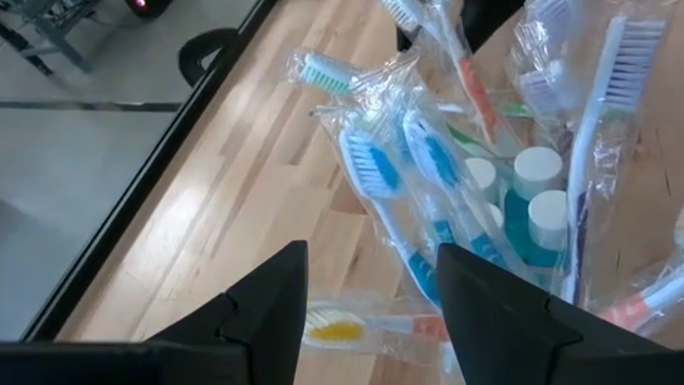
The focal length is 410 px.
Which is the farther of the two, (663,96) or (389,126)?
(663,96)

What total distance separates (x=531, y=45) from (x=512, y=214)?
95 millimetres

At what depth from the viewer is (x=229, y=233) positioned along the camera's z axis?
0.39 meters

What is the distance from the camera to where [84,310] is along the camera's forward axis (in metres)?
0.39

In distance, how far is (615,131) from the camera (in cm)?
15.6

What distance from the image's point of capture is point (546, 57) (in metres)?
0.13

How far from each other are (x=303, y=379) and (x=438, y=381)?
92mm

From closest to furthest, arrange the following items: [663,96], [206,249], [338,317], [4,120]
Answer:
[338,317] < [663,96] < [206,249] < [4,120]

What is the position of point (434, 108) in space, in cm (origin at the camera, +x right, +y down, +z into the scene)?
(3.2, -2.9, 14.1)

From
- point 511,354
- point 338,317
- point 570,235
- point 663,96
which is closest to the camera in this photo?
point 511,354

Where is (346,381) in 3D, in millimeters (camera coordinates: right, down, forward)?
(3, 127, 271)

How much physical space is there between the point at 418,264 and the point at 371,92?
0.259ft

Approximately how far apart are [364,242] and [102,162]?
2.34 m

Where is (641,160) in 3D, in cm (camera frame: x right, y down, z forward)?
(21.2, -2.3, 28.9)

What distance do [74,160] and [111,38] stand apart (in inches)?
57.01

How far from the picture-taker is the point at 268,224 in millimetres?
377

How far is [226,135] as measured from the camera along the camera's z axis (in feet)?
1.57

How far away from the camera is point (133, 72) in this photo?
2773 mm

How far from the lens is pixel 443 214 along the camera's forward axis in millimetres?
174

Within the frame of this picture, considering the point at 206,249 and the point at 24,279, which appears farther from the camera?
the point at 24,279

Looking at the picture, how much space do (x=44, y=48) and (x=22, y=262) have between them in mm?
2120

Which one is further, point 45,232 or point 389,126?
point 45,232

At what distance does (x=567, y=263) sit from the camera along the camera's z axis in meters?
0.18
